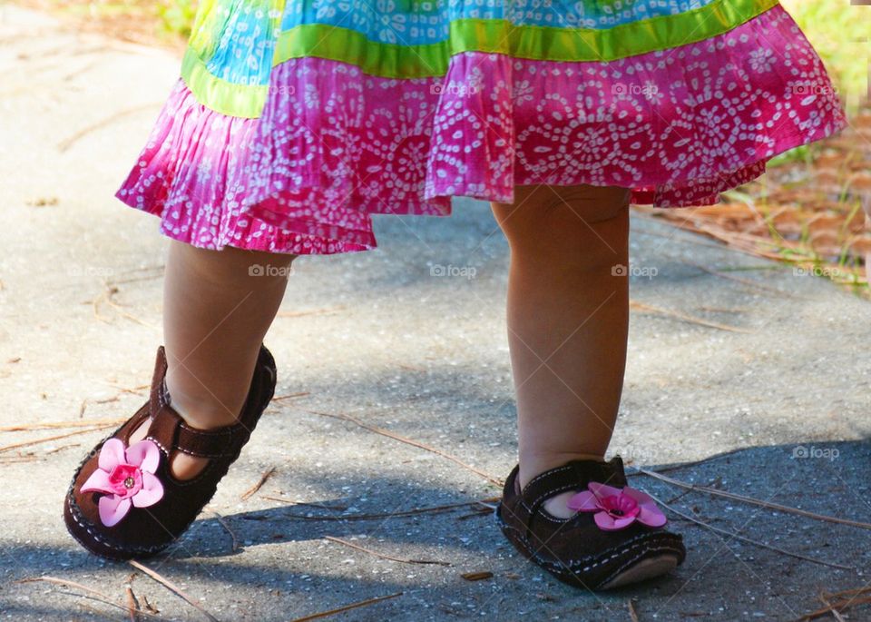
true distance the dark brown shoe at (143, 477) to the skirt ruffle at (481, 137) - 0.23 m
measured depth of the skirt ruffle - 0.64 m
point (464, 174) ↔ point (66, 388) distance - 0.38 m
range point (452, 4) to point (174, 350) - 0.20 m
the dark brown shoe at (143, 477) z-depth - 0.74 m
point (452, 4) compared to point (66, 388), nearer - Point (452, 4)
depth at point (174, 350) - 0.74 m
